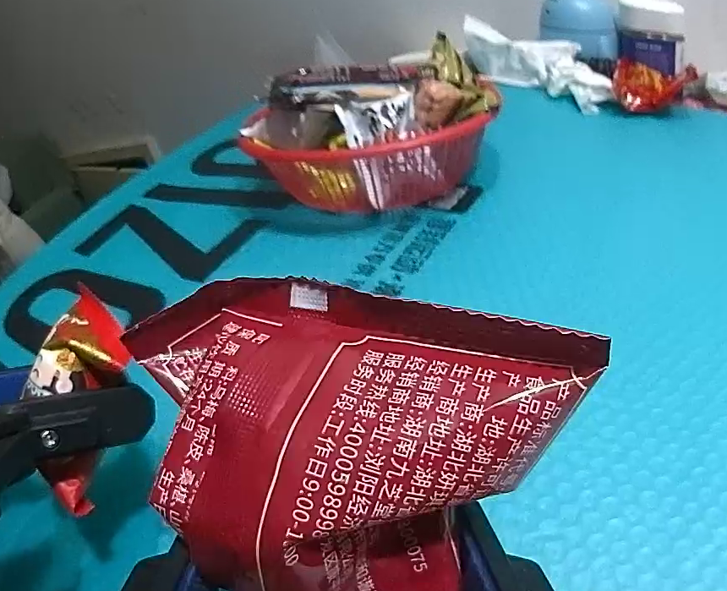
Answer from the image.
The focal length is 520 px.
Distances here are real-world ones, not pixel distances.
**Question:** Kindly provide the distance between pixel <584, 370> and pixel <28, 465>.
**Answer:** Straight line: 13.3 cm.

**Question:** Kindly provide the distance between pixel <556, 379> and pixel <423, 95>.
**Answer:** Straight line: 28.8 cm.

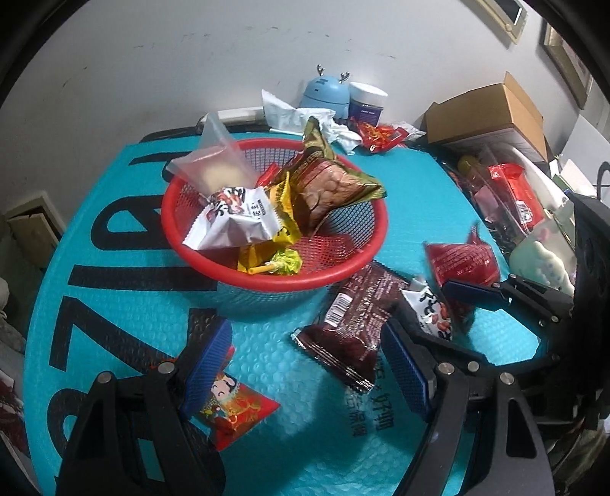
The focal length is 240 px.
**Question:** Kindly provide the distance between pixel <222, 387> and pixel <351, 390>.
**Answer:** Straight line: 9.2 cm.

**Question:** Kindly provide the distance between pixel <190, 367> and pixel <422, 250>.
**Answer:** Straight line: 24.6 cm.

